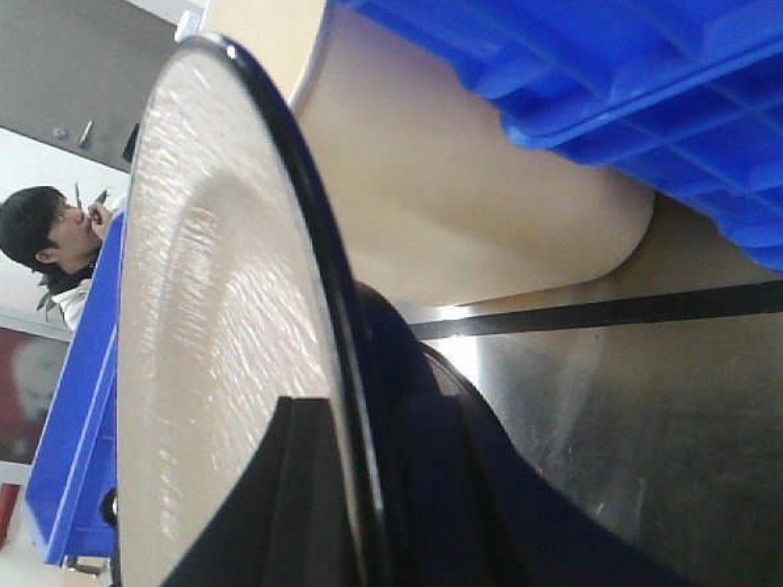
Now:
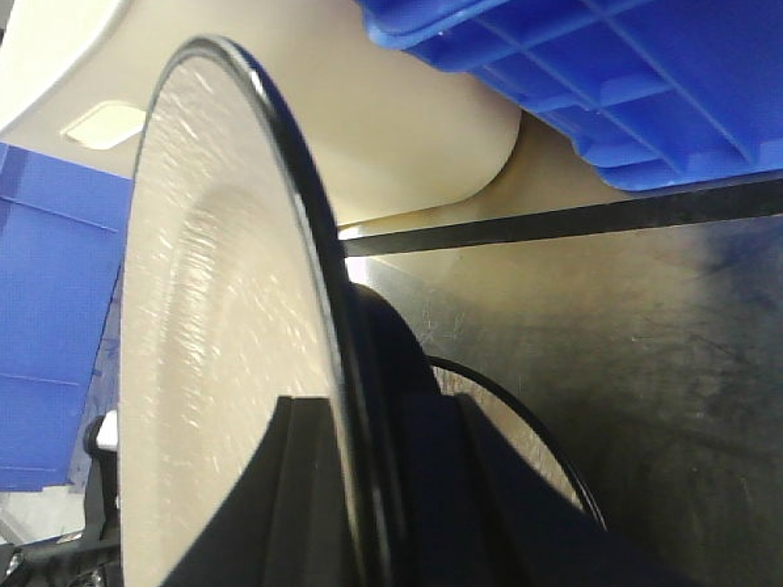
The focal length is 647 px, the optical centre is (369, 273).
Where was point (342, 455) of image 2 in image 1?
on the gripper
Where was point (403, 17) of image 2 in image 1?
[545, 120]
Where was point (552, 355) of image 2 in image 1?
[706, 445]
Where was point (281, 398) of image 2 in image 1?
on the gripper
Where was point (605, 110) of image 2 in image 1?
[755, 195]
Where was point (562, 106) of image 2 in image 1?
[706, 191]
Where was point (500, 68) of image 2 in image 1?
[640, 160]
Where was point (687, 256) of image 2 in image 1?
out of view
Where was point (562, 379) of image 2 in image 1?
[719, 471]
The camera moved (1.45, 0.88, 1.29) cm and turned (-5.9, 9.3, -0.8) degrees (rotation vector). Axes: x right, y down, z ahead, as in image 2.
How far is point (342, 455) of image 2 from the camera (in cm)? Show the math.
In image 1: it moves with the camera, so can't triangulate
Estimated depth: about 8.9 cm
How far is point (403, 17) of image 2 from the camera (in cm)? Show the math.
In image 1: (545, 120)
Lens distortion: small
With the camera's turn undone = (545, 120) rotated by (5.9, -9.3, 0.8) degrees = (442, 55)
Shift in x = 442 - 403 = 39 px
Pixels from centre = 442 - 369 = 73 px
Depth = (focal length * move right - pixels from centre * move ahead) / shift = (647 * 1.45 - 73 * 1.29) / 39 = (938.15 - 94.17) / 39 = 843.98 / 39 = 21.6 cm
